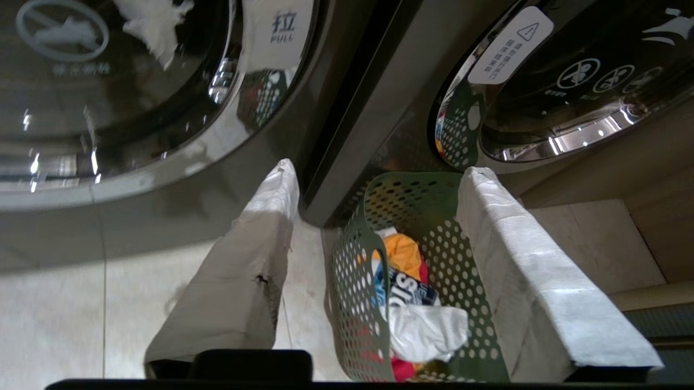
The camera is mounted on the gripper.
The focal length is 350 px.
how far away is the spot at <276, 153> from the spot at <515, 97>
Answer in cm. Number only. 36.4
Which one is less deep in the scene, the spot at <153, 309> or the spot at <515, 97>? spot at <515, 97>
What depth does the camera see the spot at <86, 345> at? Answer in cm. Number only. 63.9
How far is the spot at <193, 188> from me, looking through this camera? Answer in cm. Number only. 52.9
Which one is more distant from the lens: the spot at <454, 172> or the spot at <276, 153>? spot at <454, 172>
